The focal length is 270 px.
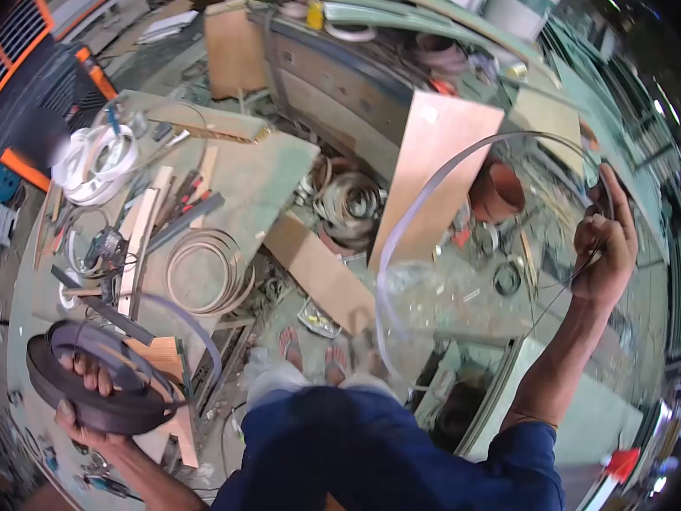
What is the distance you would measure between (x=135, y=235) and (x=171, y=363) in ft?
1.273

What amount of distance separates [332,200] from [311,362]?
0.819m

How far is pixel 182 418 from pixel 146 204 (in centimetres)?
63.0

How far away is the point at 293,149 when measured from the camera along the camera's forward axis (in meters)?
0.792

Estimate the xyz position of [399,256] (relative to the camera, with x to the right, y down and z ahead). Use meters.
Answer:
(0.305, 0.004, 1.362)

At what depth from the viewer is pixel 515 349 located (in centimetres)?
70.6

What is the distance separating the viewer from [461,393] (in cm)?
98.6

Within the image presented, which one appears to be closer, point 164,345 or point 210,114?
point 164,345

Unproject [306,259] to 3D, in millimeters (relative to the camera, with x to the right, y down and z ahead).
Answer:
(-160, 19, 1248)

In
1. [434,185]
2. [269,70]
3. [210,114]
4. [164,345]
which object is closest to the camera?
[434,185]

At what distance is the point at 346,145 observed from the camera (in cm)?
127.8

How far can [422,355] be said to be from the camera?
1.350 meters

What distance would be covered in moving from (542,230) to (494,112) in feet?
4.532

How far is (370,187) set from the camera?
4.468ft

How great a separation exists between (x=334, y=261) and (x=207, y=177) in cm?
73.0

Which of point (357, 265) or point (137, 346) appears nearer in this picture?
point (137, 346)

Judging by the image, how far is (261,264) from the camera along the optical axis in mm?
1380

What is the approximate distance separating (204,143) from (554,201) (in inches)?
96.09

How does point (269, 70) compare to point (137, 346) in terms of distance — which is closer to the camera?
point (137, 346)

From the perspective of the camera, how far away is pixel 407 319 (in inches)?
54.70

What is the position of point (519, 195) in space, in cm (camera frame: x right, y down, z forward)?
(104.9, -34.9, 125.6)

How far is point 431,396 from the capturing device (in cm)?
104.9

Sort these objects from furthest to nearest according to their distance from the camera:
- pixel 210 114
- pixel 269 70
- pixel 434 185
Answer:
pixel 269 70 → pixel 210 114 → pixel 434 185
